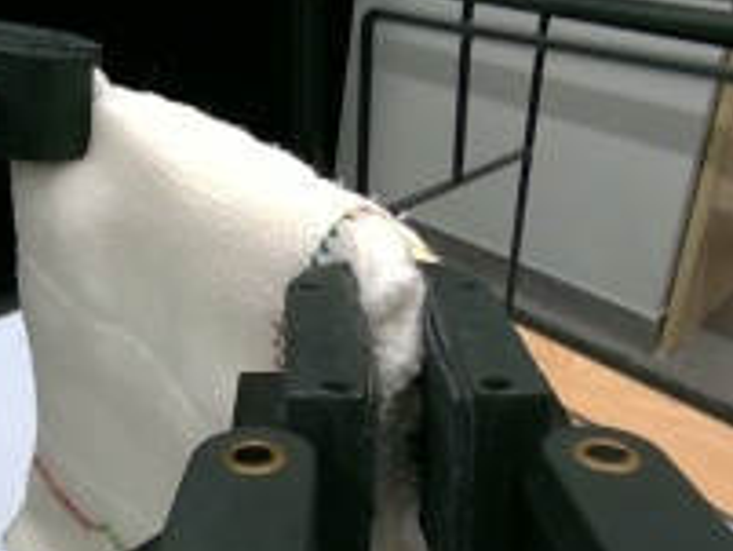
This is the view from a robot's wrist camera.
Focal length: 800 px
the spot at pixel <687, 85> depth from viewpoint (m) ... 1.38
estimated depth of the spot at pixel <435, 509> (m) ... 0.09
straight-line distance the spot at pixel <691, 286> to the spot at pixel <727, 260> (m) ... 0.18
